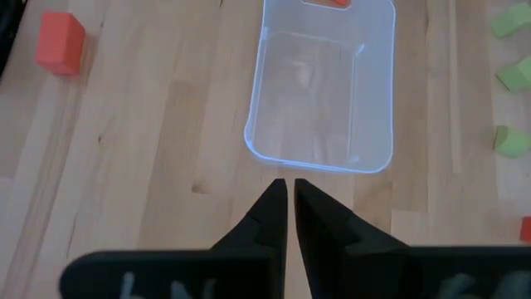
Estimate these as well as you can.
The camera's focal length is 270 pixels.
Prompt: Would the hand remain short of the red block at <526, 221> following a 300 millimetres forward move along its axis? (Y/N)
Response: N

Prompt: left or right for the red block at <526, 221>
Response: Right

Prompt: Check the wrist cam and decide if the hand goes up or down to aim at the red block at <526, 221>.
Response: Down

